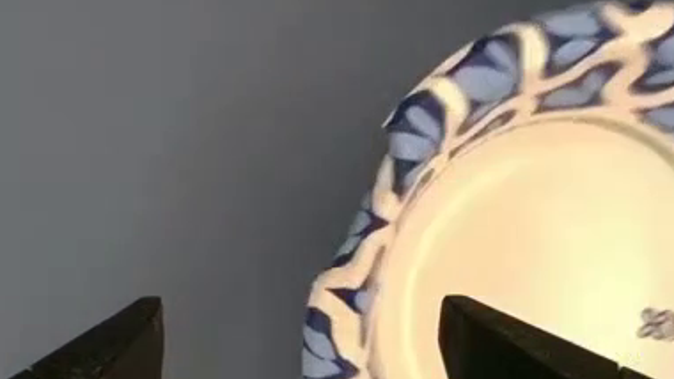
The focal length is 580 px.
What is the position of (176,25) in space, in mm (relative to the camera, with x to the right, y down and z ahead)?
(-49, -50, 172)

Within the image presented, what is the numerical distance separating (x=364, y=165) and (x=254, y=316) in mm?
59

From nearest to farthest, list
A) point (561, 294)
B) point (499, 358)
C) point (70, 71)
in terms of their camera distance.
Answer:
point (499, 358) < point (70, 71) < point (561, 294)

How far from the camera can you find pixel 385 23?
189mm

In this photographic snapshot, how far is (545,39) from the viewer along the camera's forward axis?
0.144 metres

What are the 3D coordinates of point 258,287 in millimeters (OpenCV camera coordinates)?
(-25, 31, 178)

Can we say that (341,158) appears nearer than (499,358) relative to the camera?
No

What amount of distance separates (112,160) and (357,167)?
76mm

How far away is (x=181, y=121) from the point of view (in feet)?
0.568

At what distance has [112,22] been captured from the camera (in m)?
0.168

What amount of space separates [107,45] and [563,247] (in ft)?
0.499

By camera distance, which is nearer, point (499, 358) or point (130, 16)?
point (499, 358)

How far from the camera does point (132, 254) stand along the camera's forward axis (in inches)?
6.65

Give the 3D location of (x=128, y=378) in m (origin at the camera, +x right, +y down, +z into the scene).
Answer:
(-0.030, 0.027, 0.078)

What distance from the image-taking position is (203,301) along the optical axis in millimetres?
174

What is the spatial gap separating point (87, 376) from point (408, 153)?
0.289 feet

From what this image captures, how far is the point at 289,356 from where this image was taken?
180 millimetres

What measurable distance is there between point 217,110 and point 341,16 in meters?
0.049

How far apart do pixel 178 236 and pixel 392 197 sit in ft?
0.240

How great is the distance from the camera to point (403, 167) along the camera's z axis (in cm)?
13.5

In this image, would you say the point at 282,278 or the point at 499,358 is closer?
the point at 499,358

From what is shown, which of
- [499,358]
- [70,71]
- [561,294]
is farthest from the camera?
[561,294]

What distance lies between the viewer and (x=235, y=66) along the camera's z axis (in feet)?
0.579
